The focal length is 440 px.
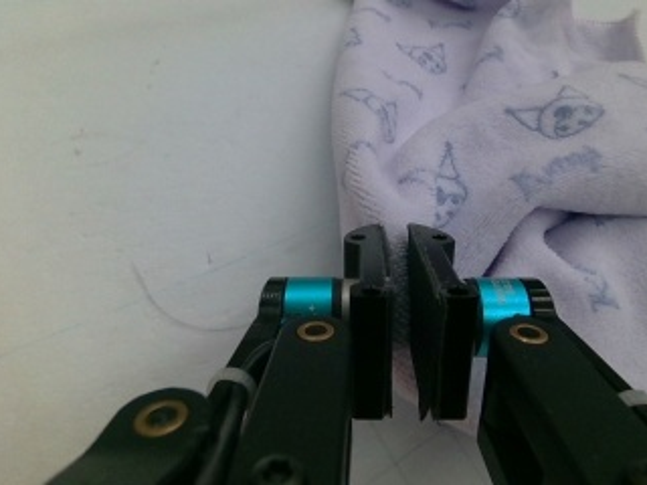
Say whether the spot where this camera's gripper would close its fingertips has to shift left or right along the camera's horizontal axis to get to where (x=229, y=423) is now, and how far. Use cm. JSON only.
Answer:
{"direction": "left", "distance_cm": 2.9}

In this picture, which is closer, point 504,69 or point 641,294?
point 641,294

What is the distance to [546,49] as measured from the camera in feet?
0.72

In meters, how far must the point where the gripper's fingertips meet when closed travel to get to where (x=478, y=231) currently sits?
0.04

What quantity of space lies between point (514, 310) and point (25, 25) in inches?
9.73

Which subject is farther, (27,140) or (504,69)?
(504,69)

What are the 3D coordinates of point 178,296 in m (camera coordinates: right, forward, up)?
(-0.046, 0.145, -0.017)

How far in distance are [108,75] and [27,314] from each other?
0.376 ft

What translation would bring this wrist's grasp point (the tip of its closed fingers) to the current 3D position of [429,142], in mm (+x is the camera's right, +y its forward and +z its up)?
(21, 41, 43)

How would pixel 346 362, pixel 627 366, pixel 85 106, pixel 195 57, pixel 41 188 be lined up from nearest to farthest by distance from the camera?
pixel 346 362 < pixel 627 366 < pixel 41 188 < pixel 85 106 < pixel 195 57

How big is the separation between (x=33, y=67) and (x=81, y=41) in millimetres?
26

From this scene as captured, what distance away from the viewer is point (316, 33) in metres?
0.24

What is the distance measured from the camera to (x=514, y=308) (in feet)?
0.26

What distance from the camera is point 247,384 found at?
66 millimetres

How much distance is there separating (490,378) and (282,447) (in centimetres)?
4.1

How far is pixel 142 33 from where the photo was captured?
220 mm

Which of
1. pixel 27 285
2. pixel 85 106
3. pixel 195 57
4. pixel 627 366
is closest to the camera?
pixel 627 366

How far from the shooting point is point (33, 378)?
127mm

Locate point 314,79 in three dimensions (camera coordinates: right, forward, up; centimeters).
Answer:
(-0.4, 21.4, 7.9)

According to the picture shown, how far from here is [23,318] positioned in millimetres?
136

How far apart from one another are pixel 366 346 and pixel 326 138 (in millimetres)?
129

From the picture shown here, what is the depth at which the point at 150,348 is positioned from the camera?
0.14 meters

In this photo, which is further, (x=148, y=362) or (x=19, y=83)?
(x=19, y=83)

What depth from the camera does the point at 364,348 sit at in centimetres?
8.1

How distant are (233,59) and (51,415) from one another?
0.549 feet

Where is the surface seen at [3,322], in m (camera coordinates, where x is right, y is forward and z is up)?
(-0.094, 0.135, -0.024)

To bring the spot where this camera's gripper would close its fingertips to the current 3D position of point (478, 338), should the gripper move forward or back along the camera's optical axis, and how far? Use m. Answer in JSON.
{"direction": "back", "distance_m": 0.035}
